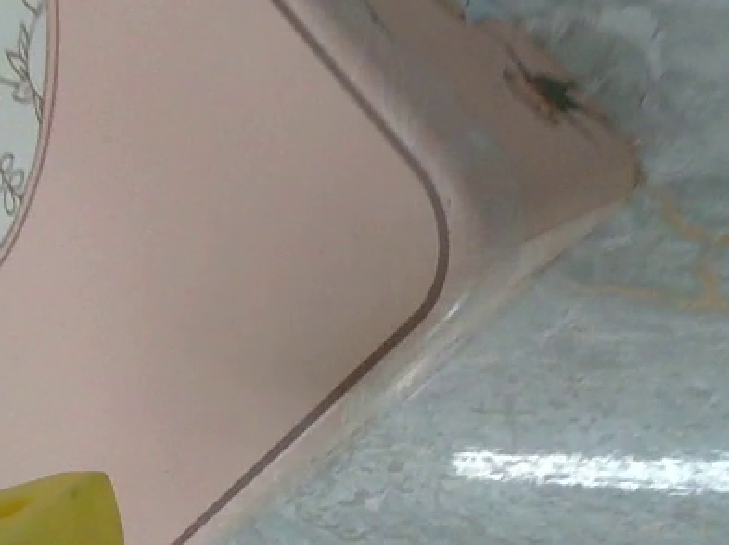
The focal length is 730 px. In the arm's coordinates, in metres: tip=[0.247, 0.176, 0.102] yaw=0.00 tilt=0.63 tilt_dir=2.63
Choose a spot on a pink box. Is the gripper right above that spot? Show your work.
Pink box: pixel (195, 149)
Where the gripper would land: (633, 330)
Error right in the picture ~ -0.041 m
Error up in the picture ~ 0.045 m
Picture right, in the arm's axes = (cos(yaw), sin(yaw)) = (cos(0.00), sin(0.00)) = (1.000, 0.000)
Picture up, in the arm's axes = (-sin(yaw), cos(yaw)) = (0.000, 1.000)
Move = error right * picture right + error up * picture up = -0.041 * (1.000, 0.000) + 0.045 * (0.000, 1.000) = (-0.041, 0.045) m
Goal = tip + move = (0.247, 0.176) + (-0.041, 0.045) = (0.206, 0.221) m
Length of the move = sqrt((-0.041)**2 + 0.045**2) = 0.061 m
Lined up (within 0.02 m)? 0.061 >= 0.02, so no
